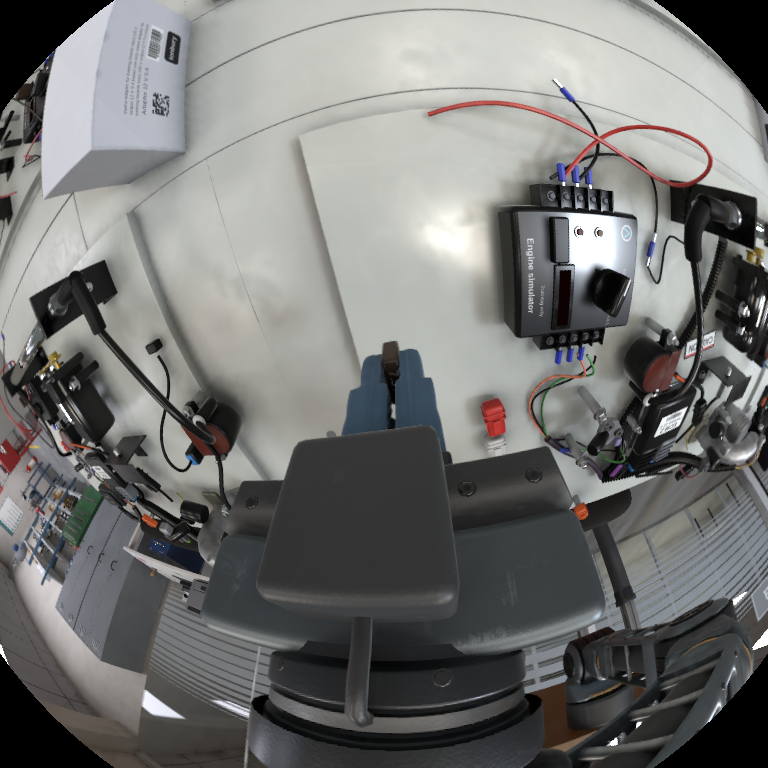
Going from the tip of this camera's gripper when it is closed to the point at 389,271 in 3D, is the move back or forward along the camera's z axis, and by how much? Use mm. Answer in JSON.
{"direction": "forward", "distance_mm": 53}

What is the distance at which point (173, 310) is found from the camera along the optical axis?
0.793 feet

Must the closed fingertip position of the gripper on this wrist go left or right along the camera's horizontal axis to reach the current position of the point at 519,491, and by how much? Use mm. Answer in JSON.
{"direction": "right", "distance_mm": 27}

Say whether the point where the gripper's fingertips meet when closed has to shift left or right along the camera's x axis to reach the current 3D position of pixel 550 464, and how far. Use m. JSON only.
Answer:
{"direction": "right", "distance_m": 0.037}

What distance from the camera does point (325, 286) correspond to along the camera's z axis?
234 millimetres

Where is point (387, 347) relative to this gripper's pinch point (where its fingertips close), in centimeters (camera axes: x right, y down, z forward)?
(-0.4, -1.4, -0.7)

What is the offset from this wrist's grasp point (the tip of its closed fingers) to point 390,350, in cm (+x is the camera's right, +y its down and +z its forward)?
(-0.3, -1.1, -1.0)

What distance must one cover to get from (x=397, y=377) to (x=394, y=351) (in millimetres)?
14

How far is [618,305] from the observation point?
0.511 ft

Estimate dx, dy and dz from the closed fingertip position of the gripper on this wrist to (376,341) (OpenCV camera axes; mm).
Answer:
(-13, -31, 90)

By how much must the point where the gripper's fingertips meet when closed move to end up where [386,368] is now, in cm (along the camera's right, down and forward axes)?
(-0.5, -0.2, -1.6)

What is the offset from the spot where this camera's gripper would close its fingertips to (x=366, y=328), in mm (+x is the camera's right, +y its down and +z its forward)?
(-21, -42, 83)

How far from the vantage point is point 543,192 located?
14.4cm

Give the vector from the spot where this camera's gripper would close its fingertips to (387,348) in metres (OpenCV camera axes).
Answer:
(-0.004, -0.013, -0.008)

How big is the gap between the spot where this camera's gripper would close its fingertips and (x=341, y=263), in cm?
11.0

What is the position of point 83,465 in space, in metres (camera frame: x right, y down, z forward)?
(-0.693, 0.188, 0.365)

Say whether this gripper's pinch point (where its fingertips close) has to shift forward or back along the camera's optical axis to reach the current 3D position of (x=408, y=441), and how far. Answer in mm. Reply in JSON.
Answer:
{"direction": "back", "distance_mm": 105}

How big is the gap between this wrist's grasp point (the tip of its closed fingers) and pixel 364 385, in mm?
35
